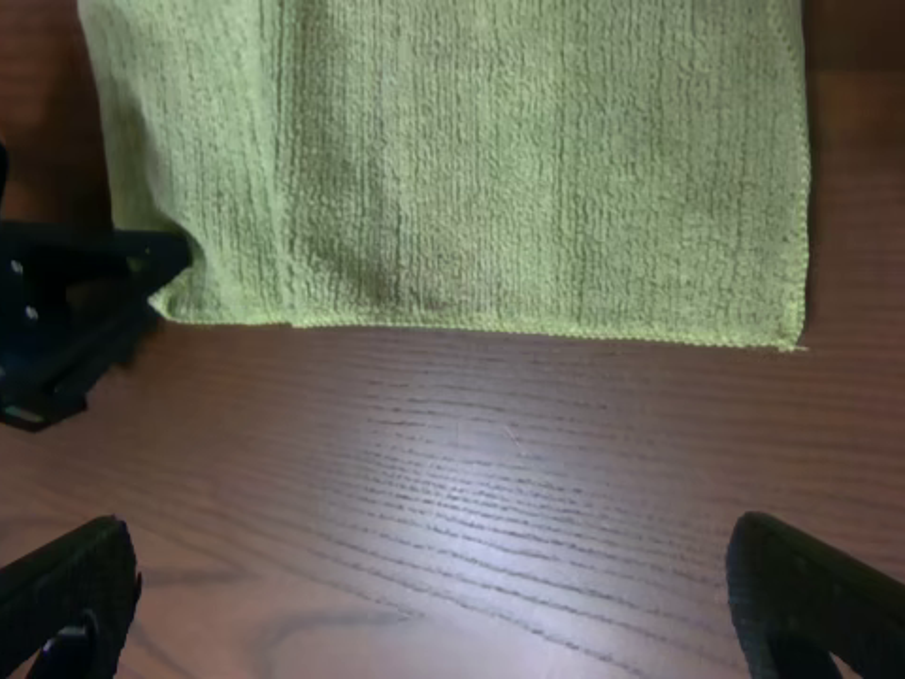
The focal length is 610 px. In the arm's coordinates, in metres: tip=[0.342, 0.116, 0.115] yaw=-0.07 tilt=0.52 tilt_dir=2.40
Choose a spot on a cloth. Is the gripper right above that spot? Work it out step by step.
Cloth: pixel (513, 166)
Spot straight below the gripper: (574, 402)
Offset right in the image: about -0.023 m
Offset up in the image: about 0.080 m
Image right, in the arm's axes = (cos(yaw), sin(yaw)) = (cos(-0.07), sin(-0.07)) = (0.998, -0.070)
Image up, in the arm's axes = (-sin(yaw), cos(yaw)) = (0.070, 0.998)
Move = offset right * image right + offset up * image up = -0.023 * (0.998, -0.070) + 0.080 * (0.070, 0.998) = (-0.017, 0.081) m
Goal = tip + move = (0.342, 0.116) + (-0.017, 0.081) = (0.325, 0.197) m
Length of the move = sqrt((-0.017)^2 + 0.081^2) = 0.083 m
Lined up (within 0.02 m)? 0.083 >= 0.02, so no
